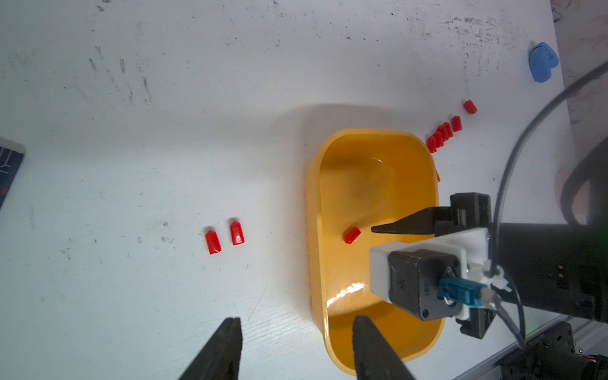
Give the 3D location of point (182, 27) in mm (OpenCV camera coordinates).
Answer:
(-138, -172, 266)

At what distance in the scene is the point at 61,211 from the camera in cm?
21.6

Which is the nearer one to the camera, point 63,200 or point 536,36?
point 63,200

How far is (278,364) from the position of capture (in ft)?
0.911

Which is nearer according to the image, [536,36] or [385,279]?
[385,279]

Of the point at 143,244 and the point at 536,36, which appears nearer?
the point at 143,244

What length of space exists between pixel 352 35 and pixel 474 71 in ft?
0.834

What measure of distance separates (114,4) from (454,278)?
38.1 centimetres

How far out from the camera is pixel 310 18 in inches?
12.81

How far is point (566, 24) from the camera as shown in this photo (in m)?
0.577

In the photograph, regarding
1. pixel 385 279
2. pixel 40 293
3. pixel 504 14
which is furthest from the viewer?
pixel 504 14

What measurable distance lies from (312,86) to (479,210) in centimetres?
23.3

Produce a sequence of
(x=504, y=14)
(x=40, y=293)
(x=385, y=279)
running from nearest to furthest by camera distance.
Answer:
(x=385, y=279) < (x=40, y=293) < (x=504, y=14)

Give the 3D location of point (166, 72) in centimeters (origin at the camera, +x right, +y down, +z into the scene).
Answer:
(-15.1, -12.1, 25.7)

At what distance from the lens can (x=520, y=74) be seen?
0.486 metres

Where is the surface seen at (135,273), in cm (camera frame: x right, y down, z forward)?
(-17.1, 8.0, 23.4)

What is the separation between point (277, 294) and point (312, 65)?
282 mm

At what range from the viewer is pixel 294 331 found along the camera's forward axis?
28.7cm

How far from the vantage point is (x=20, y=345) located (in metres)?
0.200

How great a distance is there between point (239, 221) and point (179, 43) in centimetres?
20.0

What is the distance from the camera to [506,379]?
406 millimetres

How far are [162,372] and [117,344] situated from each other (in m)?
0.051

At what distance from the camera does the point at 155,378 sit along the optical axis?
0.233 m
